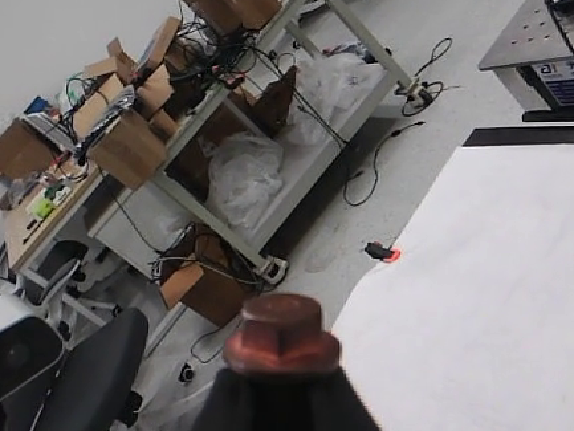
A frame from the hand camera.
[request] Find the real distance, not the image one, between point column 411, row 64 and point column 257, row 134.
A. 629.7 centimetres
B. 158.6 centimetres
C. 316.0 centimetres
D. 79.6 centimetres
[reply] D
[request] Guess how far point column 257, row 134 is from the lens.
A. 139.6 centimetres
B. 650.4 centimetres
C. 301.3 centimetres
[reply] C
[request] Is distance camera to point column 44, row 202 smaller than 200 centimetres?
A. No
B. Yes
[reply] A
